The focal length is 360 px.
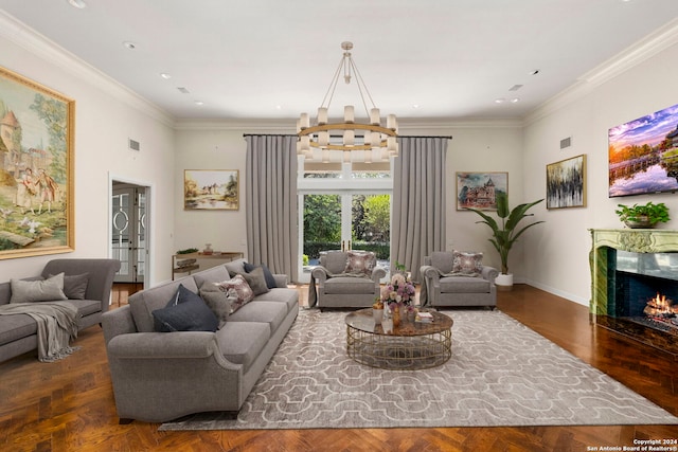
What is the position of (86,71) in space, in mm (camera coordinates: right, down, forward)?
(-3508, -2147, 4969)

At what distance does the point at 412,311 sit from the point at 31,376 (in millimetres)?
3481

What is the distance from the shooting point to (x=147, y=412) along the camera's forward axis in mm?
2379

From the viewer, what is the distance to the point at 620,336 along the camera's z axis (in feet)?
13.6

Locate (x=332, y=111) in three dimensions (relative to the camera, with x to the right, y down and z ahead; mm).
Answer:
(-133, -2213, 6922)

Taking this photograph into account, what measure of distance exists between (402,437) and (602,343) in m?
2.98

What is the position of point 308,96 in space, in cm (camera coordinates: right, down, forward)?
(-51, -220, 610)

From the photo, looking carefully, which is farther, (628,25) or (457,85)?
(457,85)

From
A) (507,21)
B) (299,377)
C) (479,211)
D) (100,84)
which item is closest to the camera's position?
(299,377)

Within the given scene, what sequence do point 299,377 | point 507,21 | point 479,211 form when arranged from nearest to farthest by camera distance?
1. point 299,377
2. point 507,21
3. point 479,211

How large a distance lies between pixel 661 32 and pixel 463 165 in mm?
3783

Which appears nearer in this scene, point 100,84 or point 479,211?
point 100,84

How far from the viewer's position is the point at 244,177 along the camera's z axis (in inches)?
299

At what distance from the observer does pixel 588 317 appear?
16.2 feet

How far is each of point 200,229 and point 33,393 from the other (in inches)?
197

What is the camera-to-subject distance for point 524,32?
13.3 feet

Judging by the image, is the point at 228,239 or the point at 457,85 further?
the point at 228,239

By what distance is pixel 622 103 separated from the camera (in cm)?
483

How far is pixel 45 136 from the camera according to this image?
436 centimetres

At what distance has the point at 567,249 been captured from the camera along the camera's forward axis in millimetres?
6113

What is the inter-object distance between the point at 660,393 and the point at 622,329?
1755 millimetres

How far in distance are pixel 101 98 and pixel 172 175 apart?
232 cm

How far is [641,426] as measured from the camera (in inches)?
93.0
